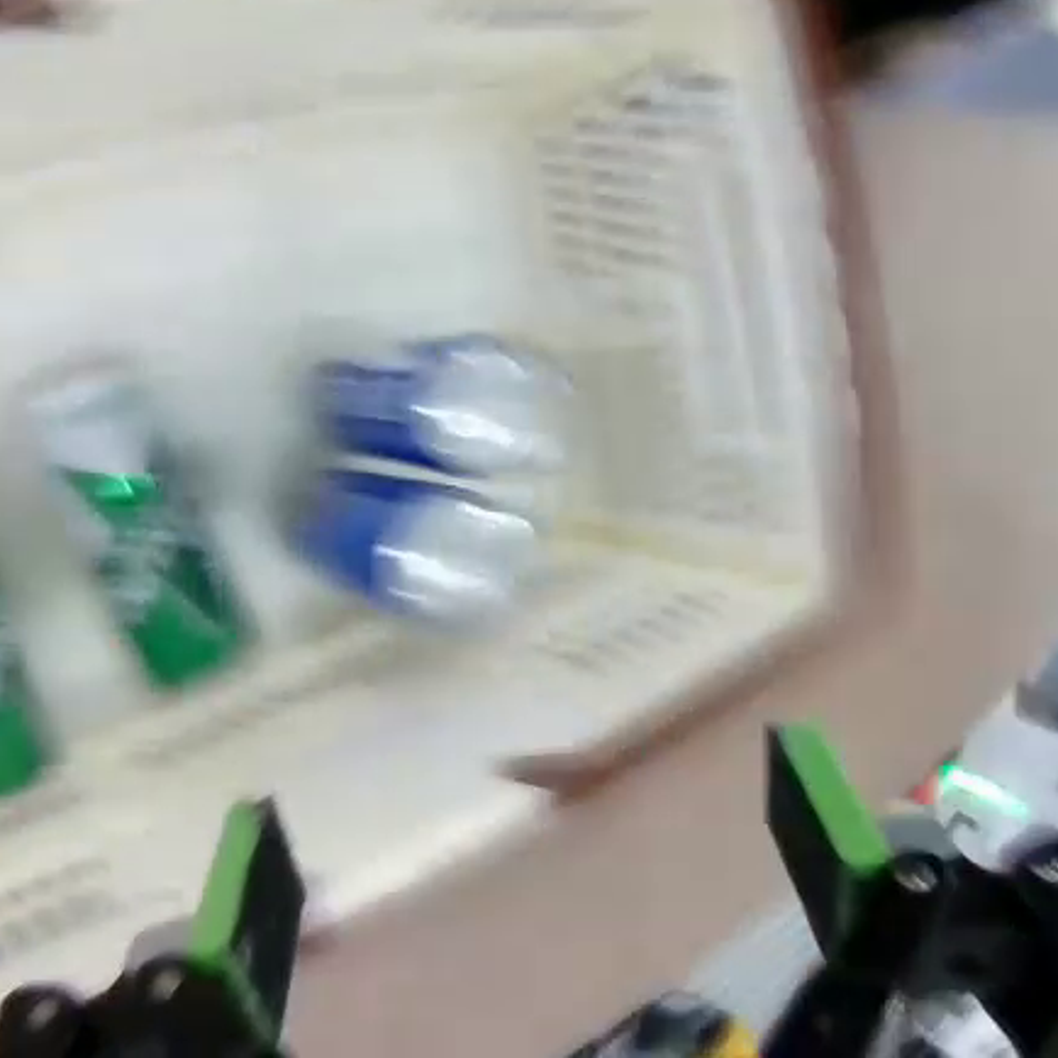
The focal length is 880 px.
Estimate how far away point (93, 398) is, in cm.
30.3
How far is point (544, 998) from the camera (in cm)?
54.7
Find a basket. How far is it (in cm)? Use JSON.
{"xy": [210, 142], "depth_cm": 35.1}
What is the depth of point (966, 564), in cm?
75.3
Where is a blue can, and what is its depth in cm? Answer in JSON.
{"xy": [464, 405], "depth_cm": 29.7}
